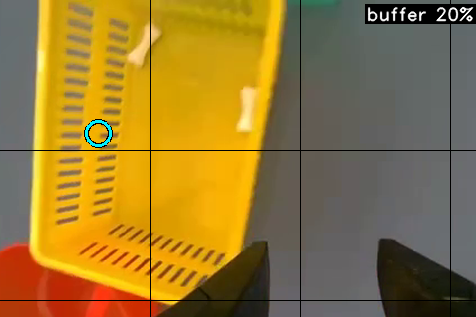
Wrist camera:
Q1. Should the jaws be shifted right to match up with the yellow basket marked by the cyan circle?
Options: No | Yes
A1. No

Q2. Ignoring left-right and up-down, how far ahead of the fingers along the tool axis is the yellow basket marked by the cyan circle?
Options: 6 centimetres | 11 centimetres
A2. 11 centimetres

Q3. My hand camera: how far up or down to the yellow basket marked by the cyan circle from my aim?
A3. up 2 centimetres

